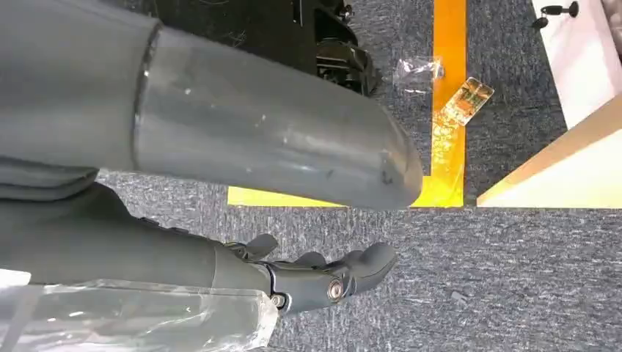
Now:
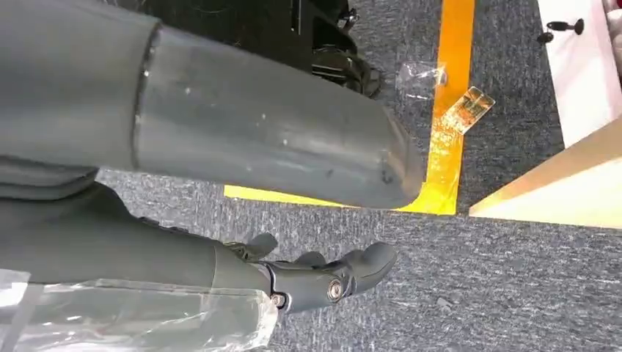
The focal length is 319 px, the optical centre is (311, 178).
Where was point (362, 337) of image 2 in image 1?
[378, 338]
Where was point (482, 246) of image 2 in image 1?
[493, 235]
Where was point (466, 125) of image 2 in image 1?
[467, 116]
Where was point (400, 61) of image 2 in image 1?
[396, 58]
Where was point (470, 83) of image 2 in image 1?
[467, 75]
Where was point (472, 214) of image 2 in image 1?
[480, 204]
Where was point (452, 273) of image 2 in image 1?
[465, 265]
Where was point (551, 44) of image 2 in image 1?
[547, 29]
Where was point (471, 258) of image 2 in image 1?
[482, 249]
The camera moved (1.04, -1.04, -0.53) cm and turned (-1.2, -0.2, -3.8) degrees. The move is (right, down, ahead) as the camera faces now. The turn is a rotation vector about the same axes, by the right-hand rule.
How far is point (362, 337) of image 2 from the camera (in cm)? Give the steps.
In image 1: (378, 338)
Lens distortion: small
Corrected for the turn = (378, 338) rotated by (1.2, 0.2, 3.8) degrees = (368, 334)
Parallax in x = 368 - 362 = 6 px, too small to triangulate
Depth: about 64.6 cm
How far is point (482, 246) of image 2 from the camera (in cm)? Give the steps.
In image 1: (493, 235)
Lens distortion: small
Corrected for the turn = (493, 235) rotated by (1.2, 0.2, 3.8) degrees = (490, 240)
Parallax in x = 490 - 482 = 8 px, too small to triangulate
Depth: about 58.9 cm
